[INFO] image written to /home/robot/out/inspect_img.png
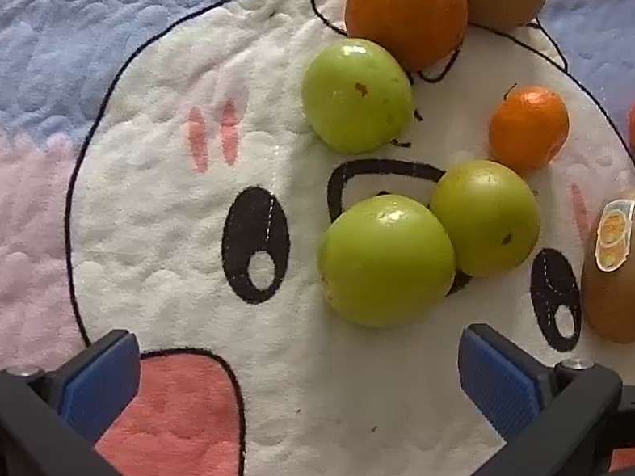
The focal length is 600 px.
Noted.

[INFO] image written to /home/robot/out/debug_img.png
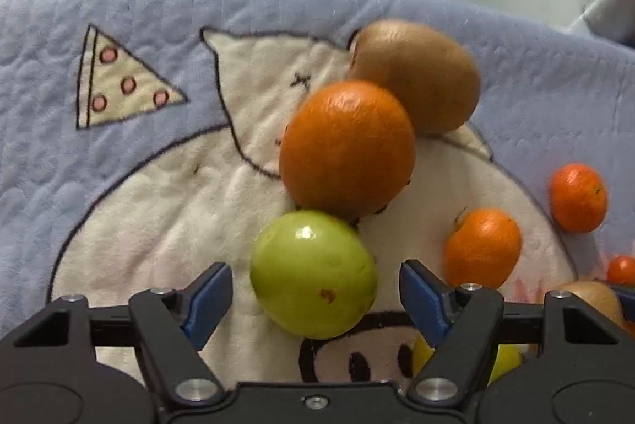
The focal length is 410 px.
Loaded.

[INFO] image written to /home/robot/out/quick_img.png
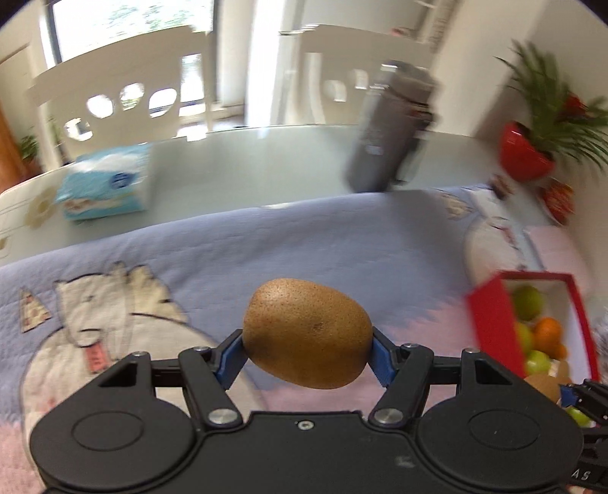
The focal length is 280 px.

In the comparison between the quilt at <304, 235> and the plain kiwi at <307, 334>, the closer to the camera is the plain kiwi.
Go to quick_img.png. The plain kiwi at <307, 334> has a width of 6 cm.
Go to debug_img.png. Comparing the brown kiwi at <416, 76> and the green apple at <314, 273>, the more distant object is the brown kiwi.
